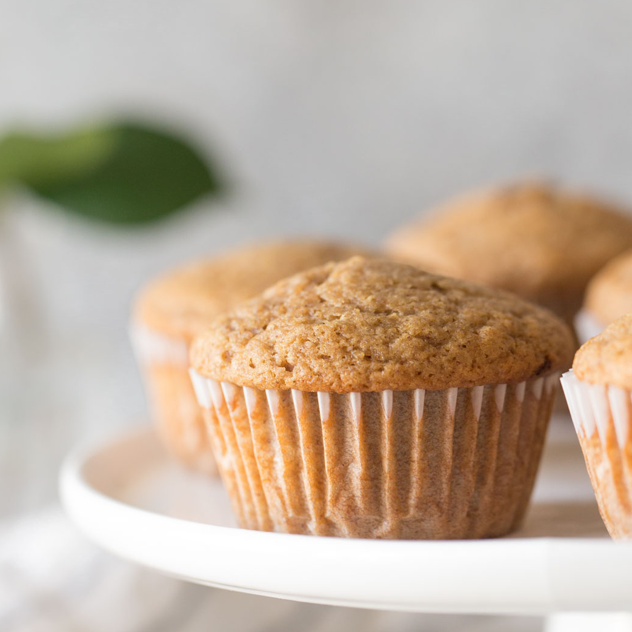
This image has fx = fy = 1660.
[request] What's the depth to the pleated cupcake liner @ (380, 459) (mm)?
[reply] 295mm.
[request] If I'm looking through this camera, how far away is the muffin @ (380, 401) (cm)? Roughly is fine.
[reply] 29cm.
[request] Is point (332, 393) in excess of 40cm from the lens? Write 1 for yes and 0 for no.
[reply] 0
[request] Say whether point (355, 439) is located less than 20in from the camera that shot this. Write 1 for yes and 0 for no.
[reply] 1
